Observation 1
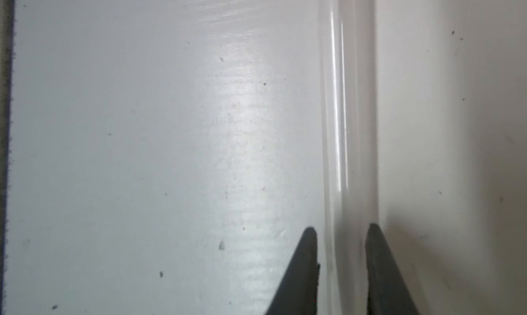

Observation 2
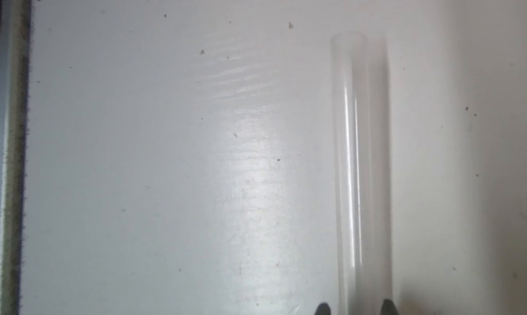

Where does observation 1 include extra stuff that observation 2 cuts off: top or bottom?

bottom

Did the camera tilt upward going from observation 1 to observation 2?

yes

